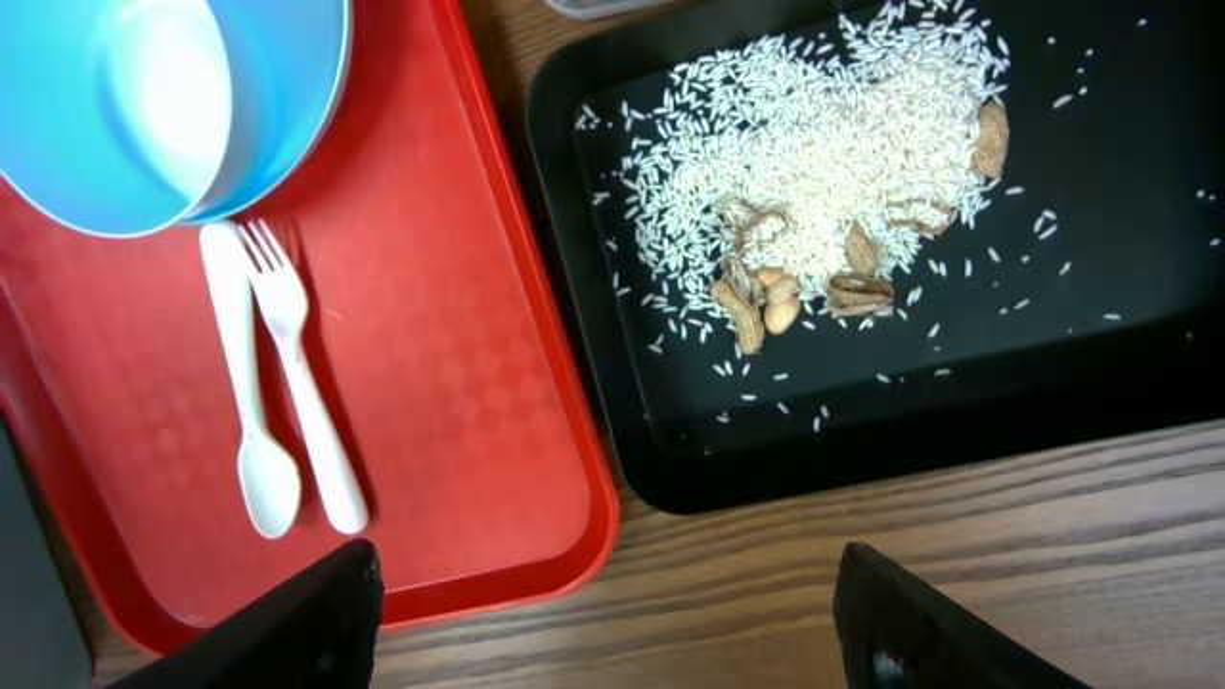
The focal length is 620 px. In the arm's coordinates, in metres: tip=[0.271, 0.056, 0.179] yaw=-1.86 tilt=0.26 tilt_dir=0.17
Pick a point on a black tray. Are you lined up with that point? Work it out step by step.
Black tray: at (1072, 364)
Going straight down, the gripper lands at: (658, 342)
Error right in the picture ≈ 0.171 m
Error up in the picture ≈ -0.003 m
Picture right, in the arm's axes = (cos(yaw), sin(yaw)) = (cos(-1.86), sin(-1.86)) = (-0.285, -0.958)
Picture up, in the arm's axes = (-sin(yaw), cos(yaw)) = (0.958, -0.285)
Move = error right · picture right + error up · picture up = 0.171 · (-0.285, -0.958) + (-0.003) · (0.958, -0.285) = (-0.052, -0.163) m
Target = tip + move = (0.271, 0.056) + (-0.052, -0.163) = (0.219, -0.107) m
Distance to move = √((-0.052)² + (-0.163)²) = 0.171 m
Lined up (within 0.02 m)? 0.171 ≥ 0.02, so no
